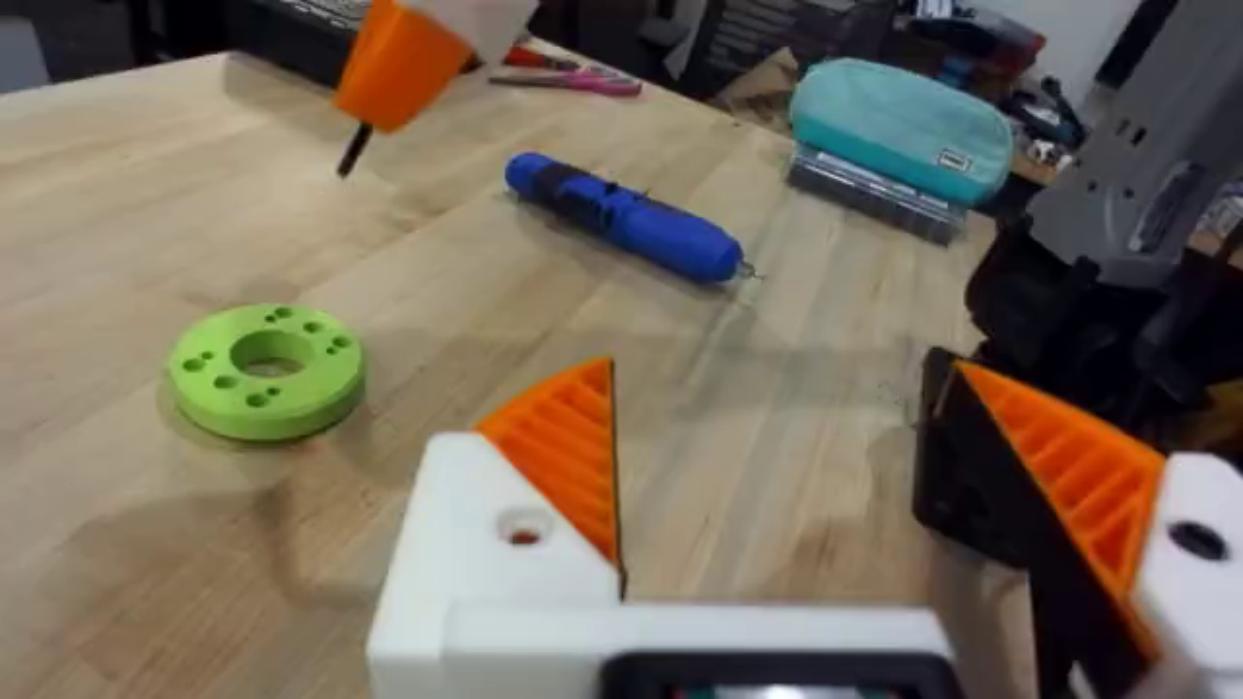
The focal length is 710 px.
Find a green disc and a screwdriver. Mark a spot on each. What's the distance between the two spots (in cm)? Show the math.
Green disc: at (265, 366), depth ≈ 37.6 cm
Screwdriver: at (641, 224), depth ≈ 54.7 cm
Gap across the image ≈ 23.3 cm
Depth gap = 54.7 - 37.6 = 17.1 cm
Total distance = sqrt(gap across the image^2 + depth gap^2) = sqrt(23.3^2 + 17.1^2) = 28.9 cm
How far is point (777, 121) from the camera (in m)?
1.423
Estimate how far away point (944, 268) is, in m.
0.715
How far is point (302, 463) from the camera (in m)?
0.335
